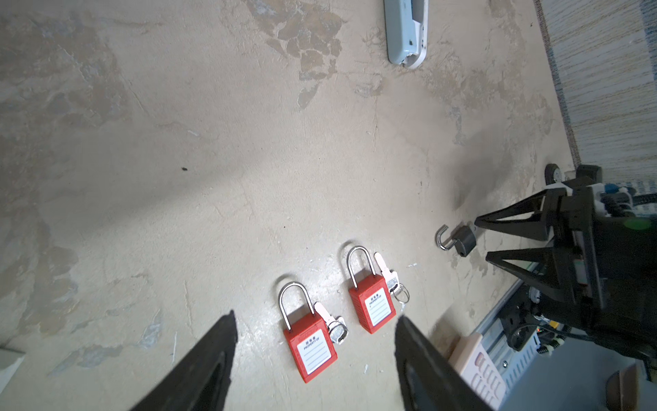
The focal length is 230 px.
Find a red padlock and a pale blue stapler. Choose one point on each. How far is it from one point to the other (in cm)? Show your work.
Red padlock: at (309, 340), depth ≈ 21.9 cm
Pale blue stapler: at (407, 17), depth ≈ 26.9 cm
Gap across the image ≈ 34.3 cm
Depth gap = 26.9 − 21.9 = 5.0 cm
Distance = √(gap across the image² + depth gap²) = √(34.3² + 5.0²) = 34.7 cm
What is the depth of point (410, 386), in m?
0.084
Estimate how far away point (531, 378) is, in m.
0.392
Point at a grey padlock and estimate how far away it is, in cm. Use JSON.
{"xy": [464, 238], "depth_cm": 32.1}
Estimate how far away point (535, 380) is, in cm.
39.5
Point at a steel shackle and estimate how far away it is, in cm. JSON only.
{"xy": [291, 284], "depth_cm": 22.2}
